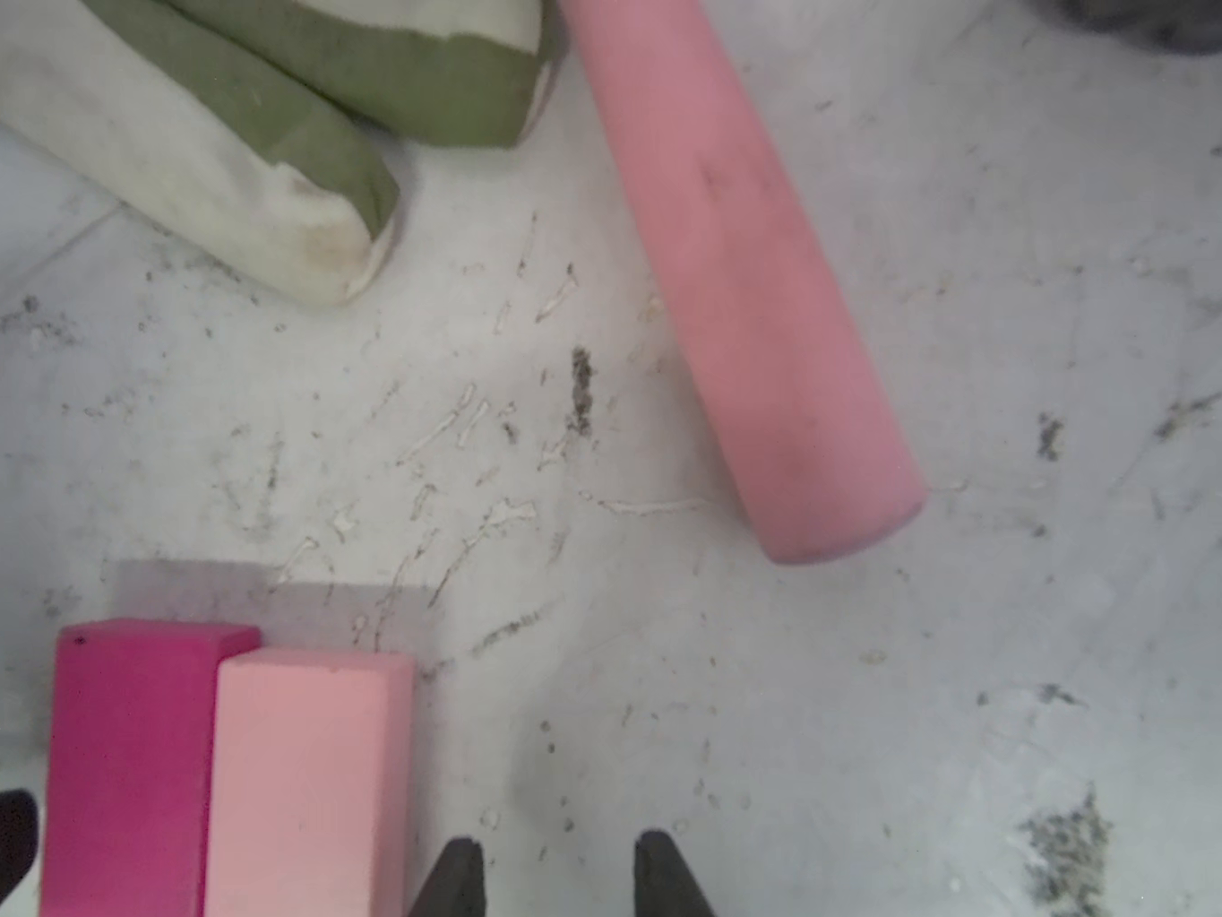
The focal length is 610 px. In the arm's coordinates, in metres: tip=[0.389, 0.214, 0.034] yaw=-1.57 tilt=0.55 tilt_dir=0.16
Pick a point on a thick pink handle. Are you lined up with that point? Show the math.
Thick pink handle: at (787, 383)
Going straight down, the gripper lands at: (556, 820)
Gap right in the picture ≈ 0.036 m
Gap up in the picture ≈ 0.068 m
Picture right, in the arm's axes = (cos(yaw), sin(yaw)) = (cos(-1.57), sin(-1.57)) = (0.001, -1.000)
Picture up, in the arm's axes = (-sin(yaw), cos(yaw)) = (1.000, 0.001)
Move = gap right × picture right + gap up × picture up = 0.036 × (0.001, -1.000) + 0.068 × (1.000, 0.001) = (0.068, -0.036) m
New position = tip + move = (0.389, 0.214) + (0.068, -0.036) = (0.457, 0.178) m
Distance to move = √(0.068² + (-0.036)²) = 0.077 m
Lined up (within 0.02 m)? 0.077 ≥ 0.02, so no
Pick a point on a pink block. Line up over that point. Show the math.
Pink block: at (136, 670)
Going straight down, the gripper lands at: (556, 820)
Gap right in the picture ≈ -0.069 m
Gap up in the picture ≈ 0.028 m
Picture right, in the arm's axes = (cos(yaw), sin(yaw)) = (cos(-1.57), sin(-1.57)) = (0.001, -1.000)
Picture up, in the arm's axes = (-sin(yaw), cos(yaw)) = (1.000, 0.001)
Move = gap right × picture right + gap up × picture up = -0.069 × (0.001, -1.000) + 0.028 × (1.000, 0.001) = (0.028, 0.069) m
New position = tip + move = (0.389, 0.214) + (0.028, 0.069) = (0.417, 0.283) m
Distance to move = √(0.028² + 0.069²) = 0.074 m
Lined up already (within 0.02 m)? 0.074 ≥ 0.02, so no
